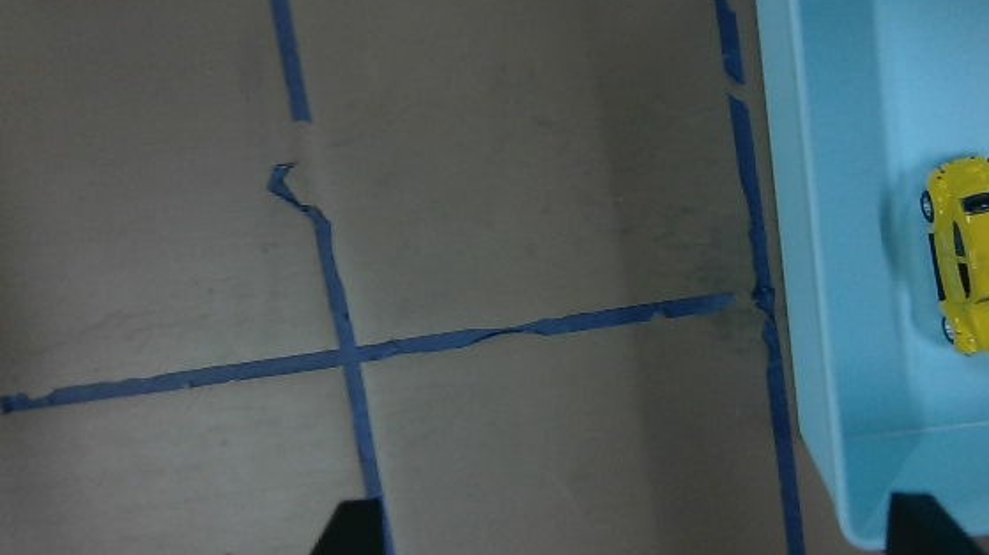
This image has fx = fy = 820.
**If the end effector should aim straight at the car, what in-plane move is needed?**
195 millimeters to the right, then 41 millimeters up

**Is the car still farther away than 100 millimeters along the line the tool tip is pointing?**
yes

